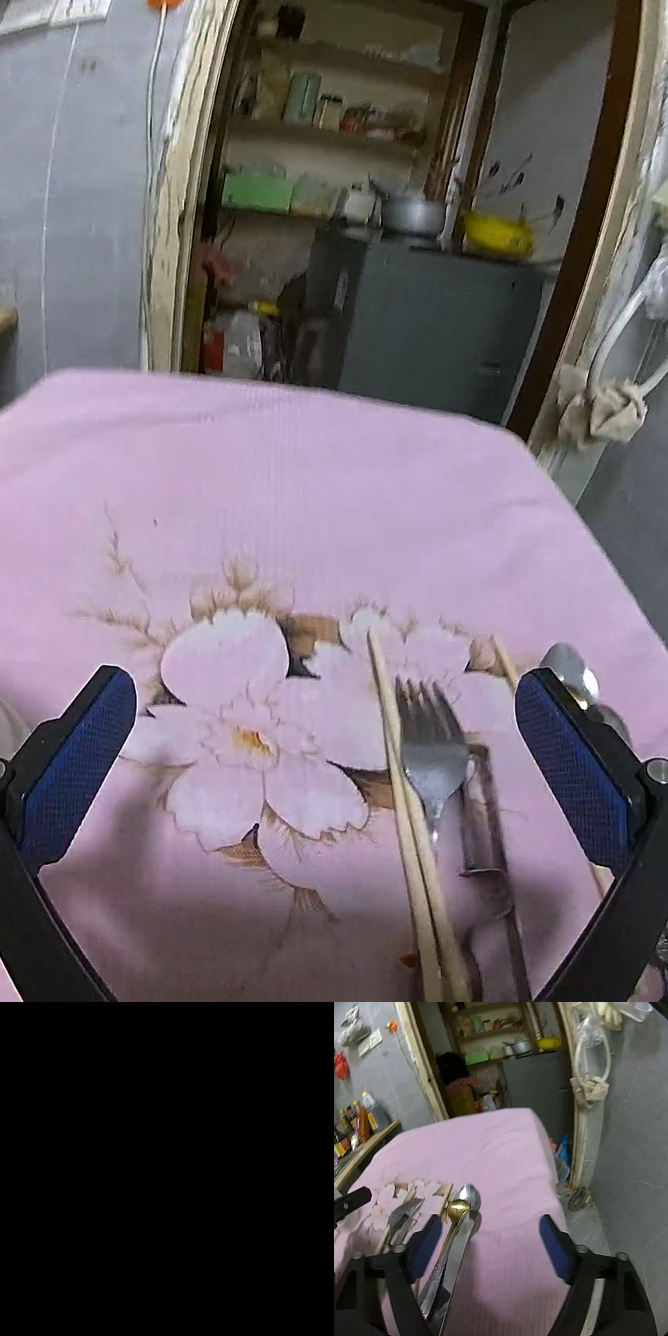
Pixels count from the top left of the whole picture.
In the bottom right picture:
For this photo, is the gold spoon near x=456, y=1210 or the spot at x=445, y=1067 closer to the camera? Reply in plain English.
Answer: The gold spoon near x=456, y=1210 is closest.
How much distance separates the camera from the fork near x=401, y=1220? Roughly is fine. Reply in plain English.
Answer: It's roughly 160 mm from the lens.
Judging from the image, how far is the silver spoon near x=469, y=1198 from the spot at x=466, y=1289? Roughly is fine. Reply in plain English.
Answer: About 104 mm, straight-line.
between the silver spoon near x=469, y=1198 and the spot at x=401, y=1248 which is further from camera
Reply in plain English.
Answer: The silver spoon near x=469, y=1198, I'd say.
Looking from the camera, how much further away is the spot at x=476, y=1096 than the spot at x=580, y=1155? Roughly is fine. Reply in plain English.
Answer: 760 mm, approximately.
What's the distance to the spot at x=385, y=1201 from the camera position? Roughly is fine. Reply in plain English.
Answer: That's 210 mm.
